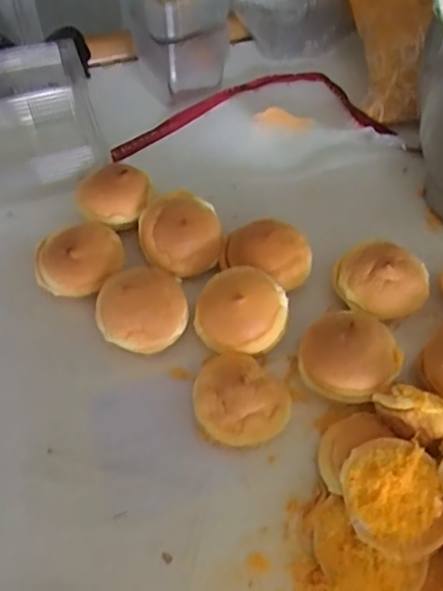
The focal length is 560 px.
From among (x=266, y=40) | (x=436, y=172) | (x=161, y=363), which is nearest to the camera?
(x=161, y=363)

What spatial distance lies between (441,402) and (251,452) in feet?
0.524

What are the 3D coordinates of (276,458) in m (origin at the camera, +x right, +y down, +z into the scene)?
(0.047, 0.138, 0.482)

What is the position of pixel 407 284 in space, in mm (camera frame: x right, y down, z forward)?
(172, -10, 524)

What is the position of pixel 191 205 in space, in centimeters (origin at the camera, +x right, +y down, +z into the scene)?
(-3.0, -9.0, 56.1)

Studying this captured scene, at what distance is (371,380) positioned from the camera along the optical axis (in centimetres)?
47.3

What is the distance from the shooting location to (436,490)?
16.46 inches

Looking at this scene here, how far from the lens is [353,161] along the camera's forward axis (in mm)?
686

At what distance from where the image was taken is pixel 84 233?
56.6 centimetres

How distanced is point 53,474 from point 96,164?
13.09 inches

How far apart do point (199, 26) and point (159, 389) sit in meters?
0.459

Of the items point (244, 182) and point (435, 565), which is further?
point (244, 182)

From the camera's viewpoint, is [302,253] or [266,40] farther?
[266,40]

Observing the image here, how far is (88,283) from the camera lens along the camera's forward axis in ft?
1.796

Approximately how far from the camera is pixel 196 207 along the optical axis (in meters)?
0.561

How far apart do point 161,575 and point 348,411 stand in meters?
0.199

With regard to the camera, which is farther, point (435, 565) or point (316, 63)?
point (316, 63)

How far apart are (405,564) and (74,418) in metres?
0.287

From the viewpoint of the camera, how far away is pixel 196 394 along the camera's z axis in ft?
1.581

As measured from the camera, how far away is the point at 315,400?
513 millimetres

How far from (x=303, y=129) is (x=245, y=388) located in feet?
1.239

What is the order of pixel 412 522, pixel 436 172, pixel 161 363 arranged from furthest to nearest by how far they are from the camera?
pixel 436 172 > pixel 161 363 > pixel 412 522

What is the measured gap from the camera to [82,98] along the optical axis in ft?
2.270
